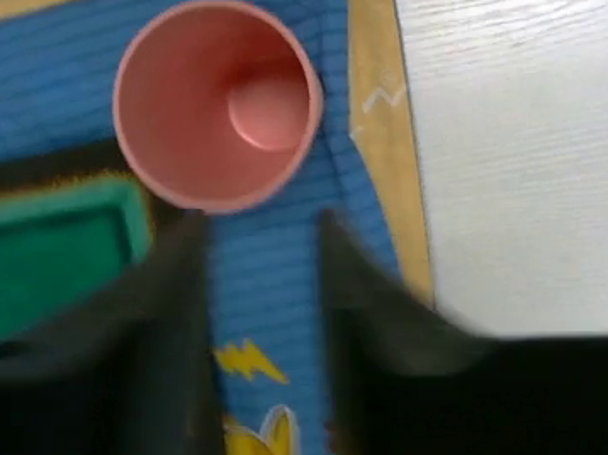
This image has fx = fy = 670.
does the cup at column 218, row 102 fall within 0.3 meters of gripper tips

Yes

